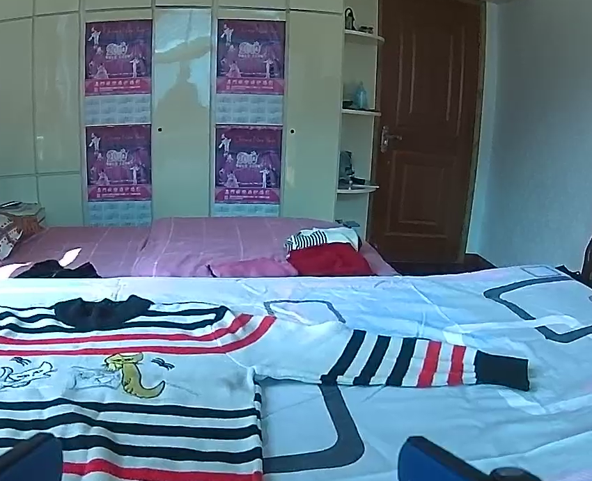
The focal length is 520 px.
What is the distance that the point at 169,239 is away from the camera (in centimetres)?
210.1

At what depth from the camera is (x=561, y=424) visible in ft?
1.70

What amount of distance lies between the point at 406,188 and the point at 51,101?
2454 mm

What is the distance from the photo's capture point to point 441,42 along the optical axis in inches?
138.12

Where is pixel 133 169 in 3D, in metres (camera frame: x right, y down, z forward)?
(-0.932, -0.431, 2.927)

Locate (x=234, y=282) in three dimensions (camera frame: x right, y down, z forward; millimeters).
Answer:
(-110, 74, 929)

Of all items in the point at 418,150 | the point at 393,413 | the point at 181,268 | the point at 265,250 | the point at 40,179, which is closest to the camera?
the point at 393,413

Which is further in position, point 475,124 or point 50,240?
point 475,124

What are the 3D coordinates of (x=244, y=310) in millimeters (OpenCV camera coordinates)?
(-81, 108, 808)

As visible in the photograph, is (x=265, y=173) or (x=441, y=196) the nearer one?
(x=265, y=173)

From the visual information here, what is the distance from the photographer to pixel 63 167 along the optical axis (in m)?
2.84

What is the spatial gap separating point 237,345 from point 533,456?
0.40 meters

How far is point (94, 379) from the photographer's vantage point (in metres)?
0.56

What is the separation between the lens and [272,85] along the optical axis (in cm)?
295.6

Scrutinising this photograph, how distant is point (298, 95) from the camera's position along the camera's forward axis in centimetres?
299.6

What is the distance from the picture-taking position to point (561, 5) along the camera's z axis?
2737 millimetres

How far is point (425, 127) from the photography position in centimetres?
366.3

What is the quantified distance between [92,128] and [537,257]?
284.8 centimetres

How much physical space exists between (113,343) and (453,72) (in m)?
3.54

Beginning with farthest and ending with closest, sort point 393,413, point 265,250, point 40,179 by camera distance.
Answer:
point 40,179 → point 265,250 → point 393,413

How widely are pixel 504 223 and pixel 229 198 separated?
1963 millimetres

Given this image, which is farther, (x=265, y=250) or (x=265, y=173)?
(x=265, y=173)

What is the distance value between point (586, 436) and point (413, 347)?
275 mm
